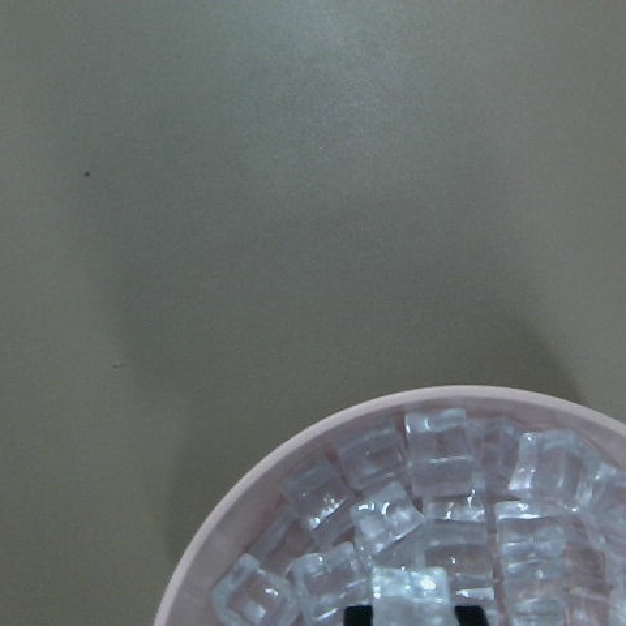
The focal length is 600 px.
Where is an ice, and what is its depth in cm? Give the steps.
Pixel: (441, 459)
Endpoints: (409, 455), (471, 450)
Span in the image = √((471 − 409)² + (455 − 450)²) = 62 px
Physical span ≈ 2.2 cm
Depth = focal length × physical span ÷ span in the image = 600 × 2.2 ÷ 62 = 21.3 cm
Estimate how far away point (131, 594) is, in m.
0.282
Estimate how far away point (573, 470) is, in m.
0.208
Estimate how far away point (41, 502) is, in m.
0.287
